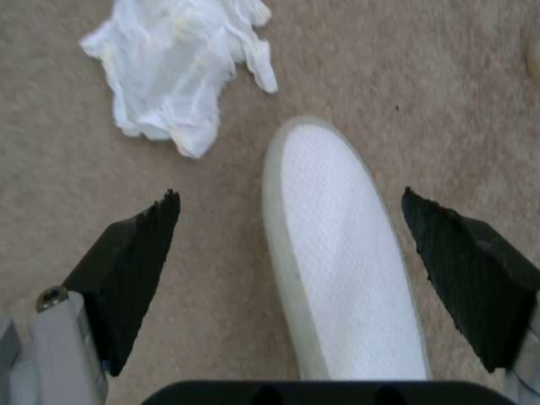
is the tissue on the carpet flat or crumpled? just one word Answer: crumpled
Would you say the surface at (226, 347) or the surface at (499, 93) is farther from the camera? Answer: the surface at (499, 93)
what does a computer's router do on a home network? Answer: it passes data between the devices at home and the internet.
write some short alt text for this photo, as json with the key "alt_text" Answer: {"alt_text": "a robot gripper above a carpet with a slipper-shaped object and a tissue on it"}
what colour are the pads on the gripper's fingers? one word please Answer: black
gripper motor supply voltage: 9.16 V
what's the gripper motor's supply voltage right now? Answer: it's 9.16 V
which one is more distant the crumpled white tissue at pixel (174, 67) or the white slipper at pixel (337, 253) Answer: the crumpled white tissue
